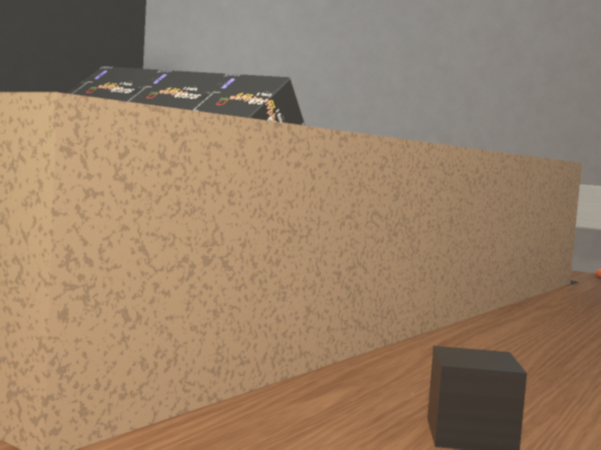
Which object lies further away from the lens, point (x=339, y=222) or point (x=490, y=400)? The farther one is point (x=339, y=222).
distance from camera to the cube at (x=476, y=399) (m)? Roughly 0.274m from the viewpoint.
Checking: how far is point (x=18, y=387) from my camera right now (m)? The depth is 0.249m.
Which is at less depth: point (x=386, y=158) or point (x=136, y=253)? Point (x=136, y=253).
